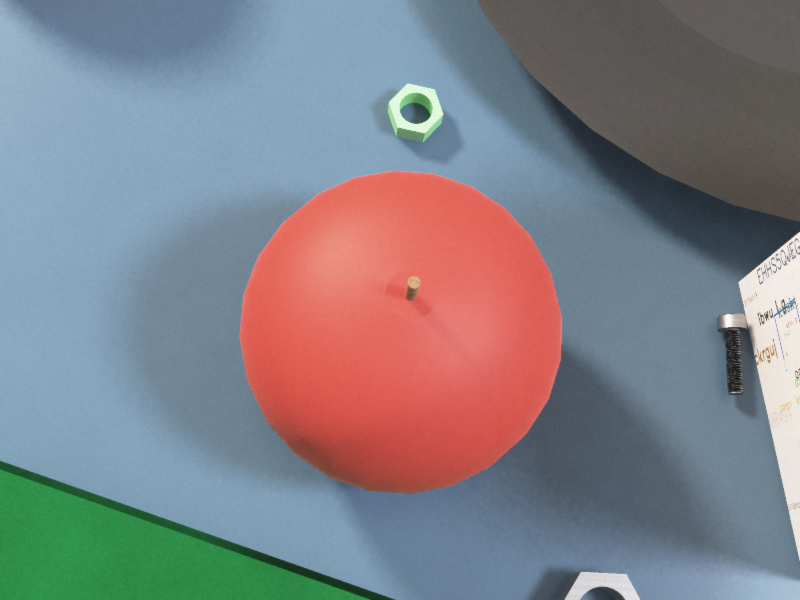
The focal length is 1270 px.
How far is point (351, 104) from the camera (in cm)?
34.4
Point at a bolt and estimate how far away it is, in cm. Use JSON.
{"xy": [733, 348], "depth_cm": 32.8}
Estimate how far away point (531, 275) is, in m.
0.275
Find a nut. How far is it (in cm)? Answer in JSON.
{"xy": [420, 98], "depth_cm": 34.2}
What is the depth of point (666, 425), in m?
0.327
